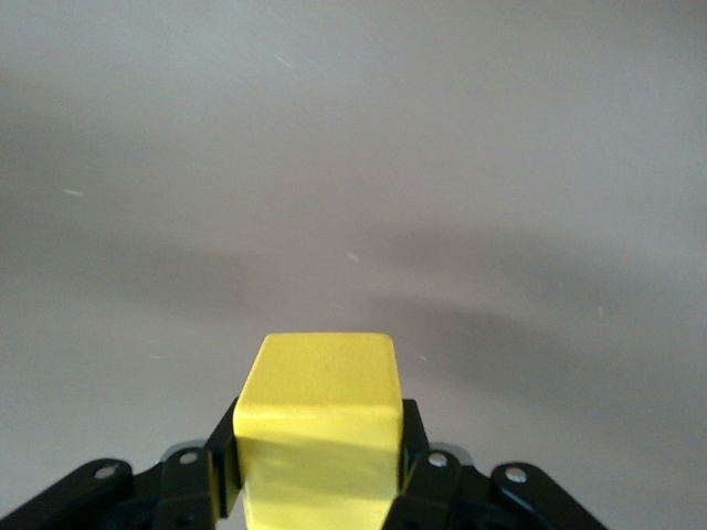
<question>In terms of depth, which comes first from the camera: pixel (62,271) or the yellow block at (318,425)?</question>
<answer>That's the yellow block at (318,425).</answer>
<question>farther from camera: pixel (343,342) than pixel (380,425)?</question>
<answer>Yes.</answer>
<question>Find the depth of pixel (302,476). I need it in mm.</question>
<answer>128 millimeters or so.</answer>
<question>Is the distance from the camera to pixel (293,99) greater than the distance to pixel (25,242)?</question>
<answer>No.</answer>
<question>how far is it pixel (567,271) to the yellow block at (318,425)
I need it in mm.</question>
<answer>They're about 257 millimeters apart.</answer>
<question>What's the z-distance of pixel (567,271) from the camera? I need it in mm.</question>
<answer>314 millimeters from the camera.</answer>
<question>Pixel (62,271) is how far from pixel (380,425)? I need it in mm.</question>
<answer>Somewhere around 337 millimeters.</answer>
